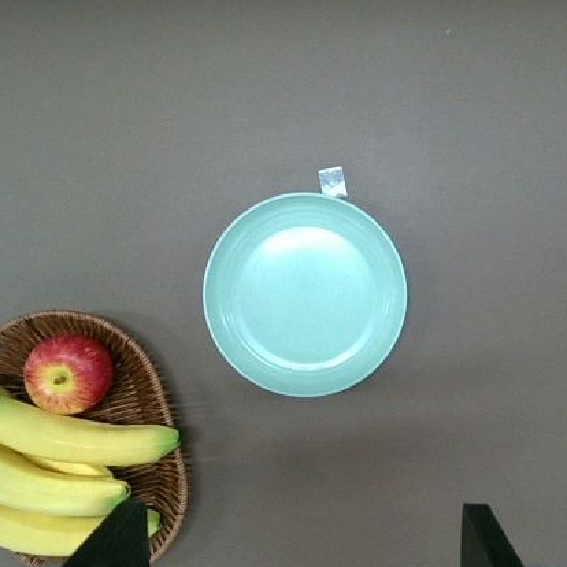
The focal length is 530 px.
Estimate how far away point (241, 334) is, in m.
0.530
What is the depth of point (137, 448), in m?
0.498
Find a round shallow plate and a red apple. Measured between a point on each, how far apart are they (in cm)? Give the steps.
Round shallow plate: pixel (303, 274), depth ~ 52.8 cm
Red apple: pixel (69, 369), depth ~ 47.9 cm
Gap in the image plane ~ 22.8 cm
Depth gap = 52.8 - 47.9 = 4.9 cm
Total distance = sqrt(gap in the image plane**2 + depth gap**2) = sqrt(22.8**2 + 4.9**2) = 23.3 cm
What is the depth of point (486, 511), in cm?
14.2
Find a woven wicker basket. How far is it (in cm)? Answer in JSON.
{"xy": [136, 397], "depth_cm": 53.8}
